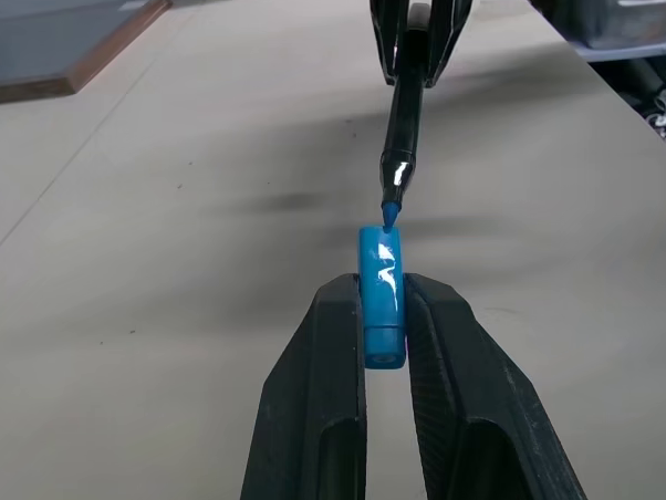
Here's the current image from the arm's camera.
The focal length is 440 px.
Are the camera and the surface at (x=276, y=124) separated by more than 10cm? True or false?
true

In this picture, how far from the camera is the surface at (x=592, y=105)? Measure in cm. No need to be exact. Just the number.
27

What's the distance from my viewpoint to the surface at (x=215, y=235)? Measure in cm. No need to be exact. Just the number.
23

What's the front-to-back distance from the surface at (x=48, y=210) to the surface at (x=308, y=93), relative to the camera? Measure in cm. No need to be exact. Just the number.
6

